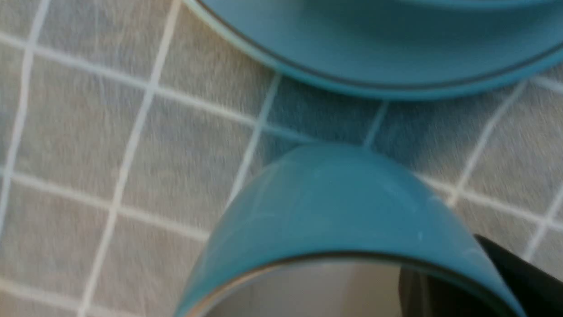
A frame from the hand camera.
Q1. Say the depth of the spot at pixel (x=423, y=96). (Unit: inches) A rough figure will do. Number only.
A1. 5

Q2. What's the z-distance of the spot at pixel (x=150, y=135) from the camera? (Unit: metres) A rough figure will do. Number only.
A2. 0.14

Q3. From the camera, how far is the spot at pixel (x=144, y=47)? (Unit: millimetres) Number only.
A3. 133

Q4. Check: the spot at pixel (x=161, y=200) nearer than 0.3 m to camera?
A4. yes

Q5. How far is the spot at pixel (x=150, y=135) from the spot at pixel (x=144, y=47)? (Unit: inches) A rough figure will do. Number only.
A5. 1

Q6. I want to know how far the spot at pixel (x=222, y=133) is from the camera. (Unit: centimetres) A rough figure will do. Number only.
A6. 14

